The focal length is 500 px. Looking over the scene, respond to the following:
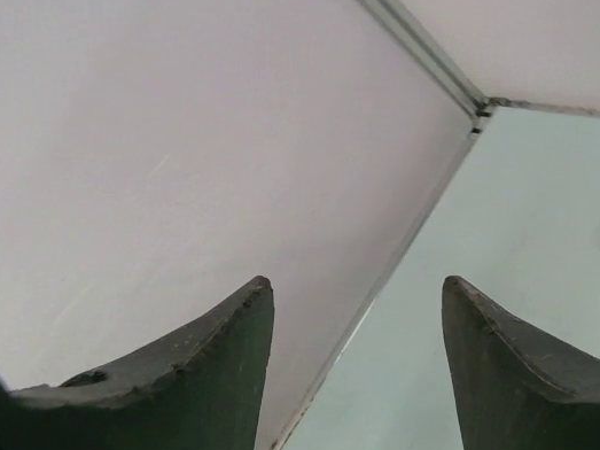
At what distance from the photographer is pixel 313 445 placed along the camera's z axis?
656 mm

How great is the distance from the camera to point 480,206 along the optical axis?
62.3 centimetres

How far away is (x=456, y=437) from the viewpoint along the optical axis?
501 millimetres

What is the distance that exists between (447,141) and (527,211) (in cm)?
24.6

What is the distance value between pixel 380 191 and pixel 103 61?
403 millimetres

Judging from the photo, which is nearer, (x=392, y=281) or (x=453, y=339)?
(x=453, y=339)

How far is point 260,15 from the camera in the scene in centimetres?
60.9

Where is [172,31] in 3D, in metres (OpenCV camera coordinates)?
(-0.141, -0.217, 0.574)

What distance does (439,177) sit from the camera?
2.577 ft

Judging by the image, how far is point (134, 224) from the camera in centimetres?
61.8

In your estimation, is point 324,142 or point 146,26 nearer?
point 146,26

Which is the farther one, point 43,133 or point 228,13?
point 228,13

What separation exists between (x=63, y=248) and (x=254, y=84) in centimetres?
29.4

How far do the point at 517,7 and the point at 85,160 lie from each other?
0.491 meters

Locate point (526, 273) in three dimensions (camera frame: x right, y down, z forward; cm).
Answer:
(25.1, 5.4, 52.4)

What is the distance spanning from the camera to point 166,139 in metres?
0.605

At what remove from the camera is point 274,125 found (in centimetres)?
65.5

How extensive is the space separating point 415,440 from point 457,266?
0.693ft

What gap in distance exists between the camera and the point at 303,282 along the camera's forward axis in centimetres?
73.8

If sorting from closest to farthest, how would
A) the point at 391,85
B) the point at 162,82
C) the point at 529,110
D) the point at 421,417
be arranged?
1. the point at 421,417
2. the point at 162,82
3. the point at 529,110
4. the point at 391,85

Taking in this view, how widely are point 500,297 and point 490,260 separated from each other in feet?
0.178

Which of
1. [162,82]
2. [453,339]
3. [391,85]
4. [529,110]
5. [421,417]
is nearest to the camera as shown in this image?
[453,339]

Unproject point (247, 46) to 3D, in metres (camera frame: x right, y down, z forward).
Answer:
(-0.062, -0.217, 0.612)
